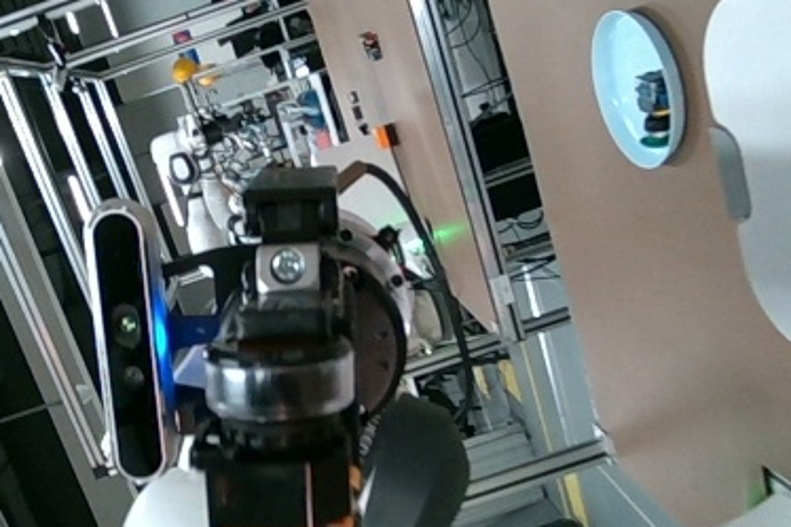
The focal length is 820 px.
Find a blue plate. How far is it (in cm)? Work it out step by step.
Location: (631, 49)
Edges: (619, 11), (657, 163)
Span in the image = sqrt((657 - 619)^2 + (163 - 11)^2) = 157 px
Actual span ≈ 17.4 cm
Depth = focal length * actual span / span in the image = 820 * 17.4 / 157 = 90.9 cm
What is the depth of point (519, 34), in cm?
128.4
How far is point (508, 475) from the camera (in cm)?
141.6
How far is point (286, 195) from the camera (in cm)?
33.6
